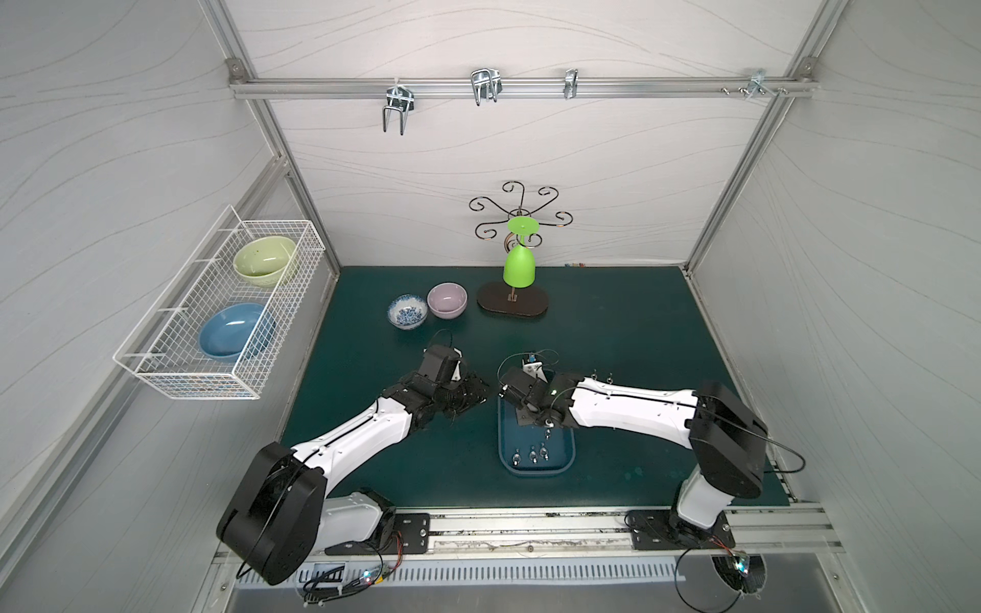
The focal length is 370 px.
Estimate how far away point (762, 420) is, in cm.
96.3
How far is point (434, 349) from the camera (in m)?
0.694
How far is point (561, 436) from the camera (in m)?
0.874
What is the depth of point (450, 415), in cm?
78.9
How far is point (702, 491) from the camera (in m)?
0.555
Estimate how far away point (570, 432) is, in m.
0.824
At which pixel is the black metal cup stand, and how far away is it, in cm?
(518, 295), 113.7 cm
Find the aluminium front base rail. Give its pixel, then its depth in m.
(608, 529), 0.772 m
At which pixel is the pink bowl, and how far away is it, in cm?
(448, 301), 110.3 cm
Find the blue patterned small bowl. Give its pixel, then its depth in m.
(405, 312), 1.103 m
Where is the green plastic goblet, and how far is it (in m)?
(519, 261), 0.927 m
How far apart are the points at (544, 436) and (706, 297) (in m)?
0.741
